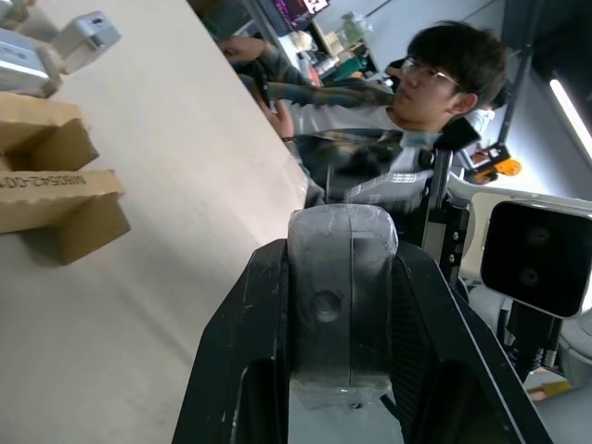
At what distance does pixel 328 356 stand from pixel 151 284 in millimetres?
200

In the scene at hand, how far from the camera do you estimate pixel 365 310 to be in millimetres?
79

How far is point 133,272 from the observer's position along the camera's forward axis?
240 millimetres

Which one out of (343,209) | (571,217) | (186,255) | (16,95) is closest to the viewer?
(343,209)

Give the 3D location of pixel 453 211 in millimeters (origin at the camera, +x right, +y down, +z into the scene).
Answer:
(78, -5, 181)

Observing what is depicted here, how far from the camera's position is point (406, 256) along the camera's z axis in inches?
3.21

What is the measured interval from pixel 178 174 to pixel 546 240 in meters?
0.289

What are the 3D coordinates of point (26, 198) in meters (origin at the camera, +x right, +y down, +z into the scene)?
(-0.120, -0.010, 0.162)

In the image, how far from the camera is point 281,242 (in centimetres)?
9.2

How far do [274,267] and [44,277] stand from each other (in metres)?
0.170

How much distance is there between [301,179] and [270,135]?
11.2cm

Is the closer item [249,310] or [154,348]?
[249,310]

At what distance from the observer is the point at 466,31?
2.729 ft

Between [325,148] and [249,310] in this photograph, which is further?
[325,148]

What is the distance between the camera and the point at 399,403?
72mm

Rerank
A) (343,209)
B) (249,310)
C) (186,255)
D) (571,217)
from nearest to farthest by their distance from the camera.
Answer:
(249,310) < (343,209) < (571,217) < (186,255)

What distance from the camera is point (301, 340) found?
80mm

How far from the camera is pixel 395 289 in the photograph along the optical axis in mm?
78

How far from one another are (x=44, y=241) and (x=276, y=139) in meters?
0.526

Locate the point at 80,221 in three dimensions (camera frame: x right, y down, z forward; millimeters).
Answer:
(-116, 0, 196)

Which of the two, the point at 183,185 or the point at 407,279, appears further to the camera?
the point at 183,185

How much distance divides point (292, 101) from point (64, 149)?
2.713 feet

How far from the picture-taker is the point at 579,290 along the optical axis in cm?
14.0
